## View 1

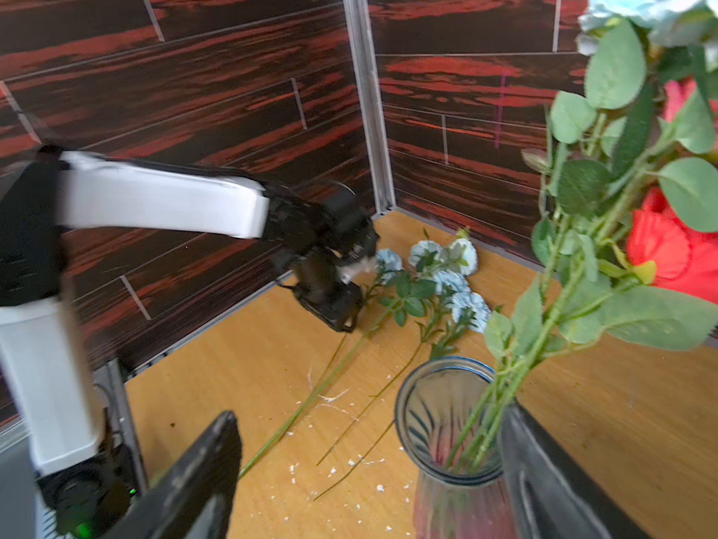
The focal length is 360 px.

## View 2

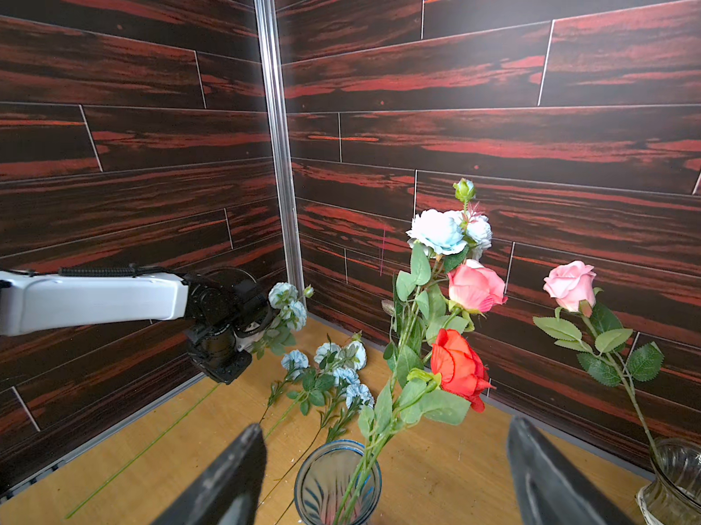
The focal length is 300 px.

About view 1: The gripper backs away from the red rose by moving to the left.
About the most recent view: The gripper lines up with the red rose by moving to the right.
